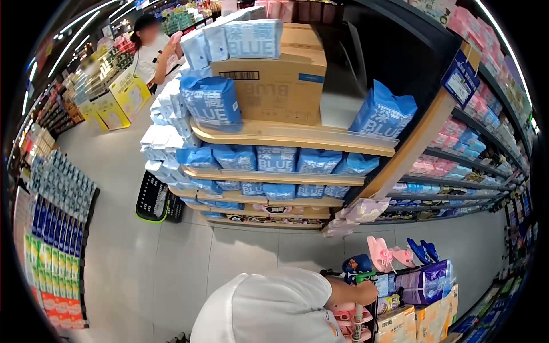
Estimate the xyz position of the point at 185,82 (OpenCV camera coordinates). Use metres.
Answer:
(-0.222, -0.229, 0.345)

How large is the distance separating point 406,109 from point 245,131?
42.7 cm

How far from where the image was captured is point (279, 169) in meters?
0.660

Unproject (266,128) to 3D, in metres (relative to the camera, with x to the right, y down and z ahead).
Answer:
(-0.025, -0.123, 0.442)

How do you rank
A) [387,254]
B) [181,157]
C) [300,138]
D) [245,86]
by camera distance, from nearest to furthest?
[245,86]
[300,138]
[181,157]
[387,254]

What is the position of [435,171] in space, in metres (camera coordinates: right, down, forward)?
(0.921, -0.027, 0.696)

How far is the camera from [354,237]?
5.023ft

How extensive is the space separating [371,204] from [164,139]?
93.5 centimetres

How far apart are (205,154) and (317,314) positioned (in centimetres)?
55.8

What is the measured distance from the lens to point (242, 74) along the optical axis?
14.09 inches

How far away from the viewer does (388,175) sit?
1.718 ft

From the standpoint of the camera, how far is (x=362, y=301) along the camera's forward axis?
430 millimetres

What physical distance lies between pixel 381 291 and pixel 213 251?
53.80 inches

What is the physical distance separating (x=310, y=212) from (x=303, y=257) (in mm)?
462

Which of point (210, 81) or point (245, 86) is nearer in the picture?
point (210, 81)

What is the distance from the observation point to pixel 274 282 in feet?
0.657

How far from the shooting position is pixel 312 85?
1.198 ft

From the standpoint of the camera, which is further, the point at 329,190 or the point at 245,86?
the point at 329,190

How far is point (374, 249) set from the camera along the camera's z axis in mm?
717

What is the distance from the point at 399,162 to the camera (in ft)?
1.525

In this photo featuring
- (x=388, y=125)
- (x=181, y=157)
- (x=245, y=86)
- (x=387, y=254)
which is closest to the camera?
(x=388, y=125)

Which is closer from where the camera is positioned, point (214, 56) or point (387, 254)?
point (214, 56)

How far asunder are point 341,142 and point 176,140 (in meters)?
0.633
